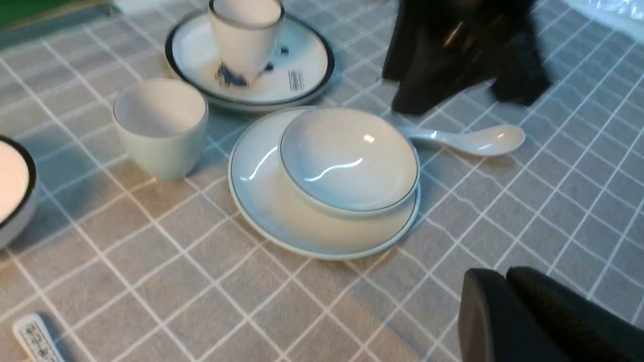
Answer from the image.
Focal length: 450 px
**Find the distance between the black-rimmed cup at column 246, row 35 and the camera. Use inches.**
Around 17.5 in.

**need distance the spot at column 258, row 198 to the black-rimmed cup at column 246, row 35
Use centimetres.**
Around 16.3 cm.

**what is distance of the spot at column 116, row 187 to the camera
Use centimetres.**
Around 41.1 cm.

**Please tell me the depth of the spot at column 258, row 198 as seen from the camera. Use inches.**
Around 16.2 in.

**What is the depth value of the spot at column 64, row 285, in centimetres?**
Around 34.7 cm.

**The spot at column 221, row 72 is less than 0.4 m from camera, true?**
No.

